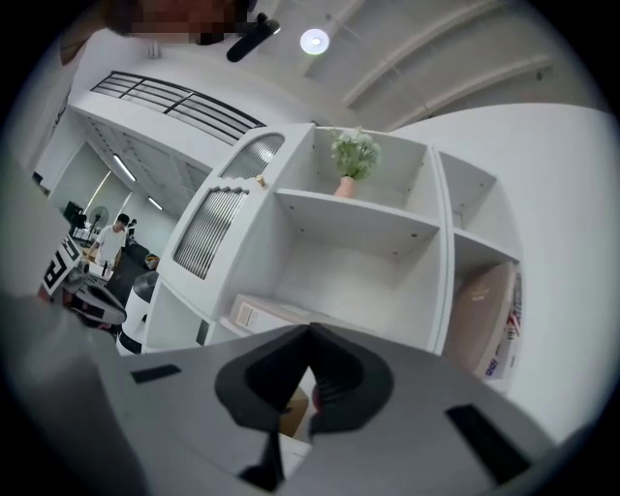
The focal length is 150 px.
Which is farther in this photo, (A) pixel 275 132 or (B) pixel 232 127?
(B) pixel 232 127

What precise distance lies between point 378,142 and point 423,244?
359 millimetres

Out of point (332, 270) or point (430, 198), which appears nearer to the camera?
point (430, 198)

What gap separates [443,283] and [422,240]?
0.130m

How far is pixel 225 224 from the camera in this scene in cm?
32.9

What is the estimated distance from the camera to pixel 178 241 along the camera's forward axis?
0.341m

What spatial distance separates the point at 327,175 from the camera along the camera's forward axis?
0.596m

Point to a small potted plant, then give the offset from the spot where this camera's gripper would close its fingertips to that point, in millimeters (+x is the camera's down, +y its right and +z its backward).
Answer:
(352,156), offset (-333, 132, -284)

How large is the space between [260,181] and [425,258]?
43.3 centimetres

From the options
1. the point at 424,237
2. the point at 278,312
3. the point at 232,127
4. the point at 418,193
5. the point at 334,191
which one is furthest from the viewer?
the point at 232,127

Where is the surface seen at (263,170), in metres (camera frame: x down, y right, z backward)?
(-0.221, -0.133, -0.370)

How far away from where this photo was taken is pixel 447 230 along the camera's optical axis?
0.793 ft

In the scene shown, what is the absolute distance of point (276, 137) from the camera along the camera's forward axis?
435 mm

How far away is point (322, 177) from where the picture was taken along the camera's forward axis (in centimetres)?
61.7

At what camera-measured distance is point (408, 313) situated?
0.997 feet

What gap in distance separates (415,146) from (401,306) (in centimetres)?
50.0

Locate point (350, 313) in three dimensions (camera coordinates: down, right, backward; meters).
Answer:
(0.204, 0.125, -0.434)

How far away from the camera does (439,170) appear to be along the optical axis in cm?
30.0
